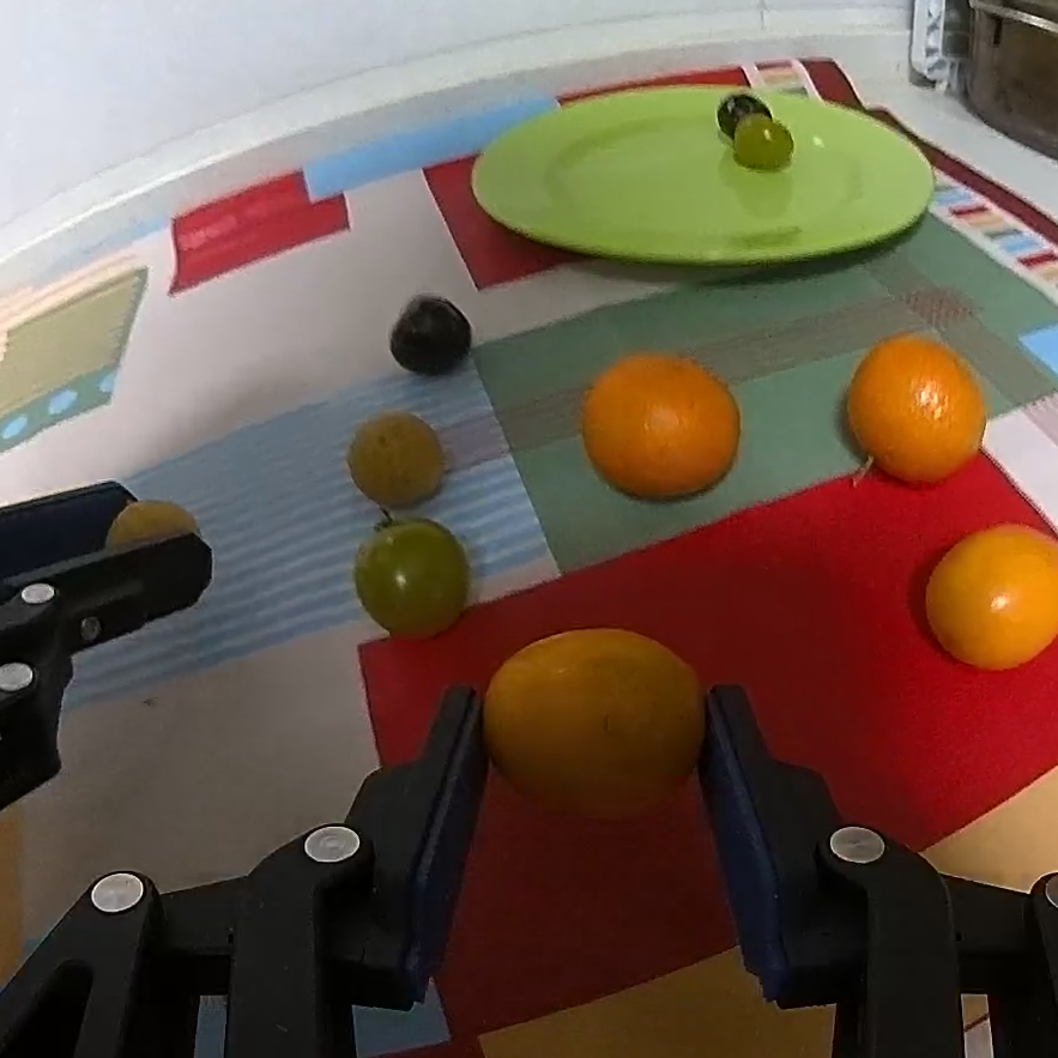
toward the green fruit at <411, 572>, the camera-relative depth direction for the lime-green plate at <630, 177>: closer
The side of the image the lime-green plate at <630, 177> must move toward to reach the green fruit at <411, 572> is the left.
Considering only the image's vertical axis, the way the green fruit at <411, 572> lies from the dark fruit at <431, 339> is down.
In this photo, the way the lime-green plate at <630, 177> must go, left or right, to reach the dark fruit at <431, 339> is left.
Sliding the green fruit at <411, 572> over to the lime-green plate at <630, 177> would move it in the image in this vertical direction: up.
